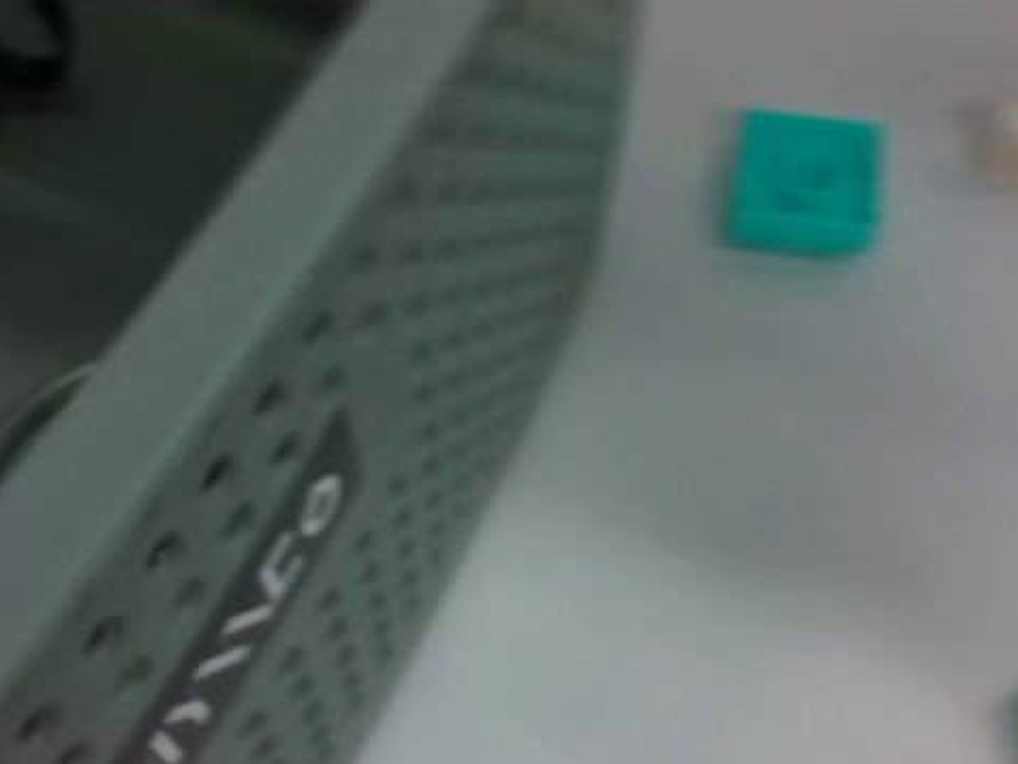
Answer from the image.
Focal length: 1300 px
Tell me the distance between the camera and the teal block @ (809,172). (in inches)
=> 11.9 in
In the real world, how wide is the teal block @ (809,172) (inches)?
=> 1.3 in
